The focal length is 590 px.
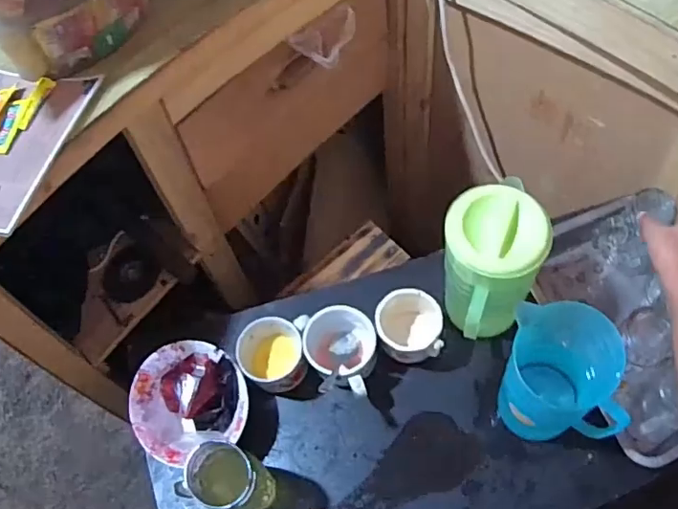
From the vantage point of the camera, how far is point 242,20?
673 millimetres

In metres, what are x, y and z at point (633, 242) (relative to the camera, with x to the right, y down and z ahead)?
(0.386, -0.014, 0.709)

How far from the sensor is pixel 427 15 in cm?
90.0

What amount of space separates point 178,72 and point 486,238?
0.400m

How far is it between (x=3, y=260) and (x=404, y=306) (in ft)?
2.094

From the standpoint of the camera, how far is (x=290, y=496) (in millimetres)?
689

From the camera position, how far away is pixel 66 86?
2.051 ft

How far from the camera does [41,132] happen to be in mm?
600

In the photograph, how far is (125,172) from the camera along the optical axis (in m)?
0.897

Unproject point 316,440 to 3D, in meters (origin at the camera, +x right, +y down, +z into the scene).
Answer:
(-0.033, 0.231, 0.711)

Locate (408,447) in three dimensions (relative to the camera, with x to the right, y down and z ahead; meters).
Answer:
(0.079, 0.236, 0.693)

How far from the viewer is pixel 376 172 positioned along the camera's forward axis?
1310 millimetres

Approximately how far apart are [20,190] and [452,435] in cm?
57.2

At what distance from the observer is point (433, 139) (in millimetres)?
1151

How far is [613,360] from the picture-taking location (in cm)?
54.8
